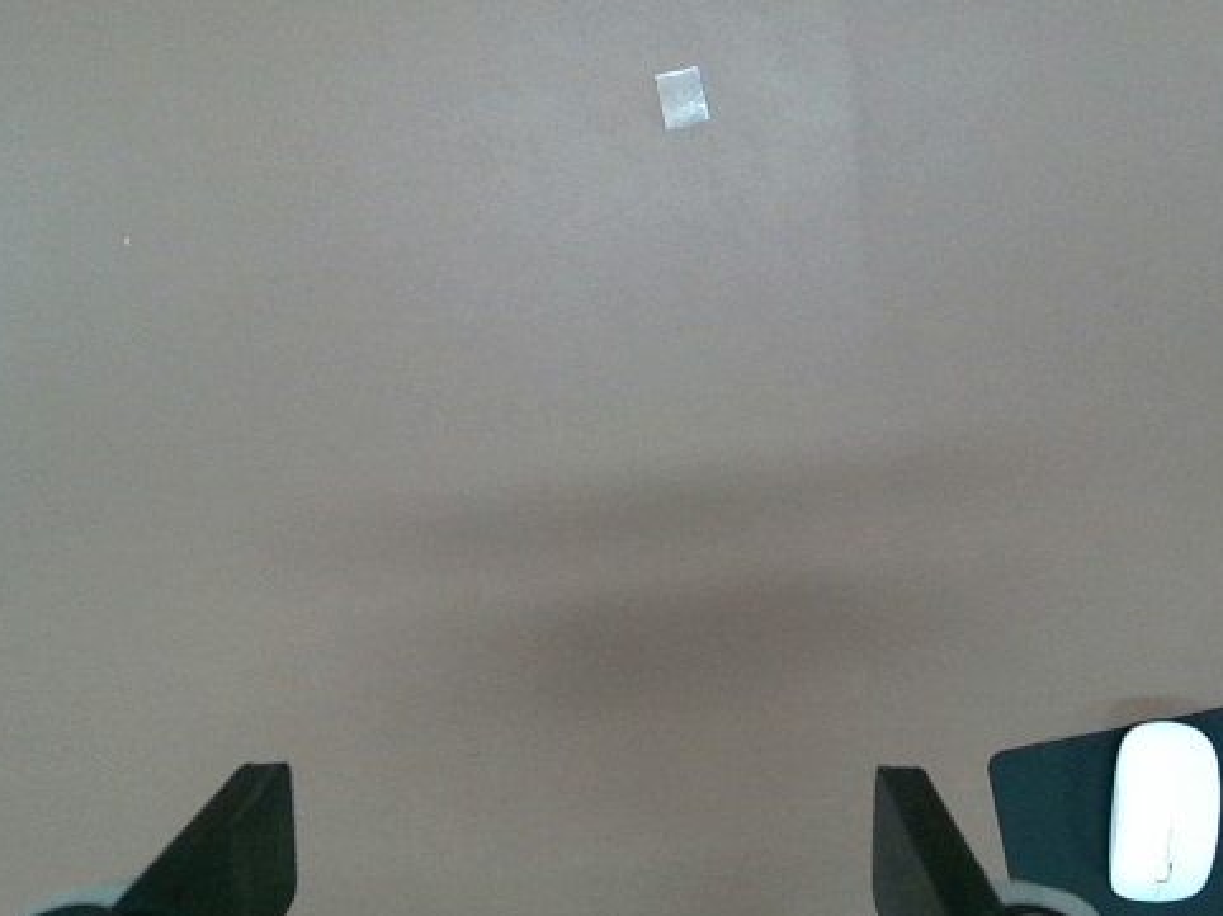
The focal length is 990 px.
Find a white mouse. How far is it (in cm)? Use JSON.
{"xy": [1165, 780], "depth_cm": 55.6}
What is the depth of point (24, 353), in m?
0.572
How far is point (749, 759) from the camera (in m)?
0.585
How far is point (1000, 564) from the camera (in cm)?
56.1
